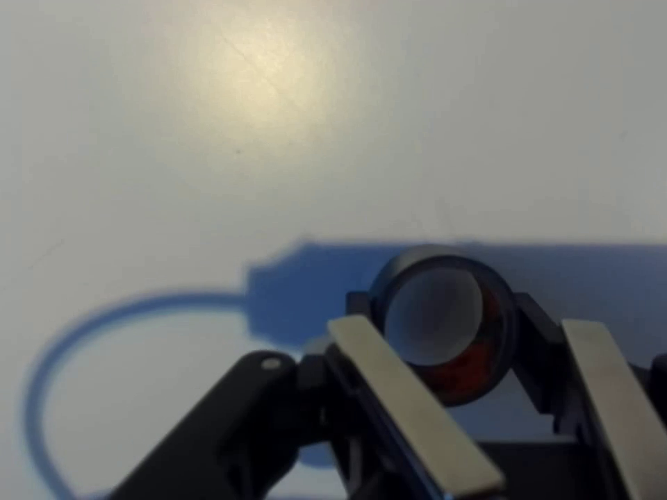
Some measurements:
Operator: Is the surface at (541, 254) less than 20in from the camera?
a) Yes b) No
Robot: a
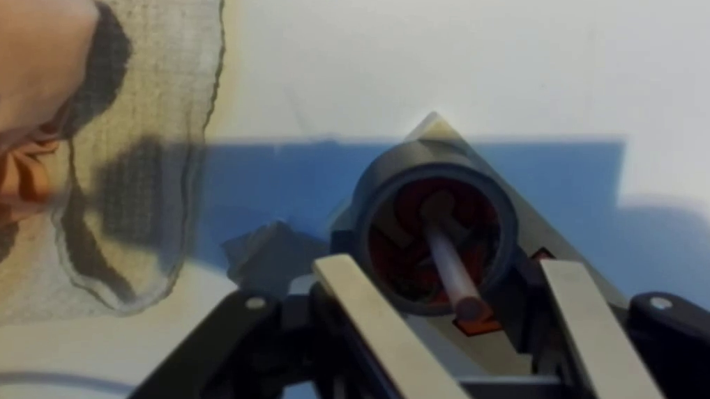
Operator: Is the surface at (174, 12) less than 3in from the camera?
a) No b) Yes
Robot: a
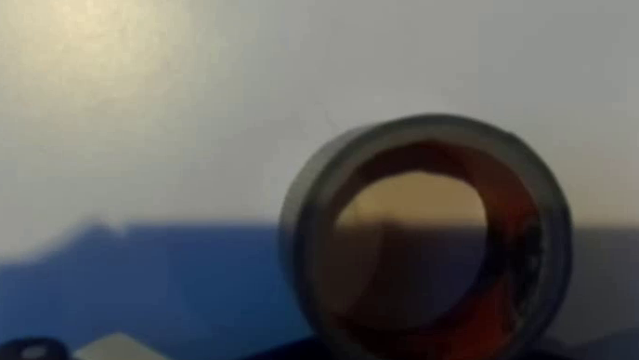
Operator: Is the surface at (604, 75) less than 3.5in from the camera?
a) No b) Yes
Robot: a
